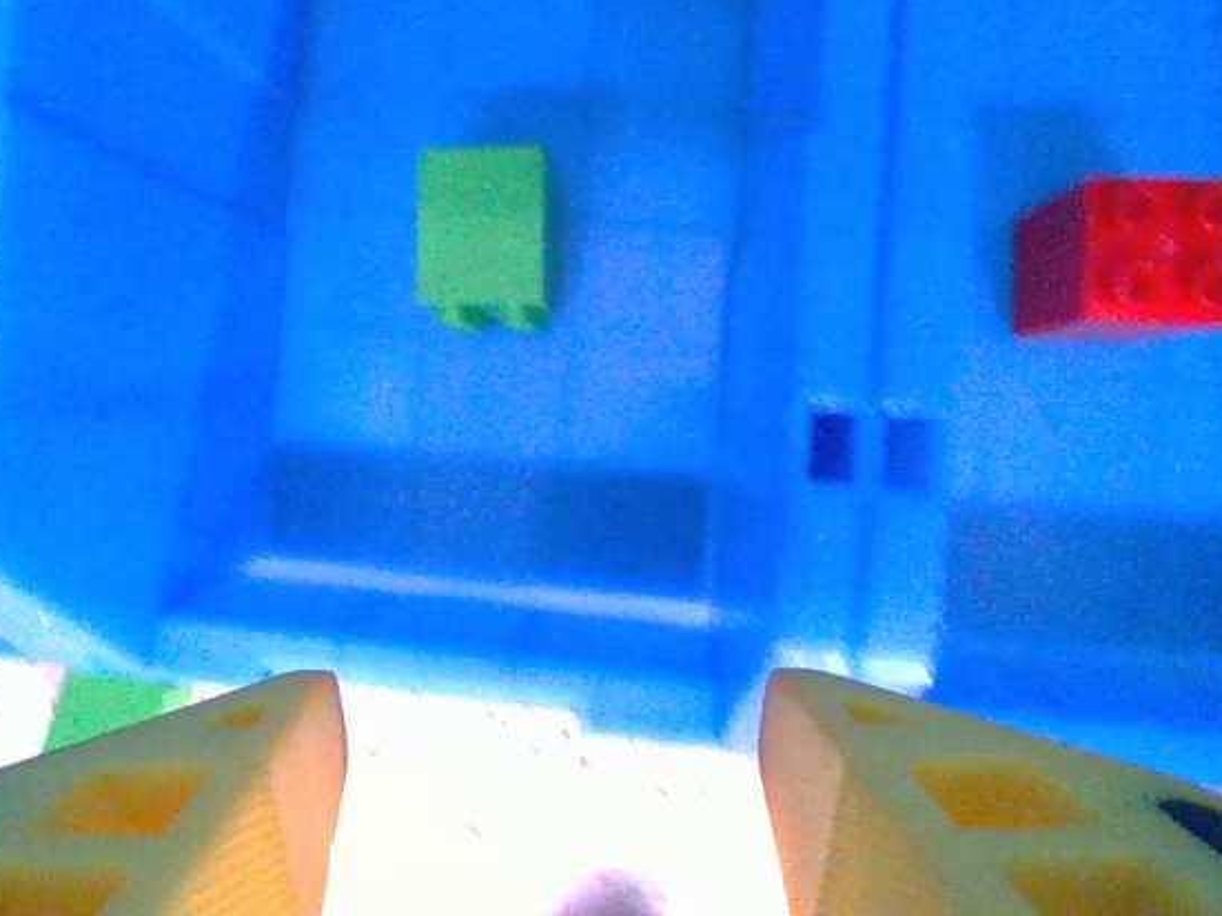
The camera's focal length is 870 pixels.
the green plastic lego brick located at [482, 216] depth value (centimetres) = 20.9
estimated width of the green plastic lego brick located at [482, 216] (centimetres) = 3.1
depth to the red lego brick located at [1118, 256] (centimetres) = 18.5
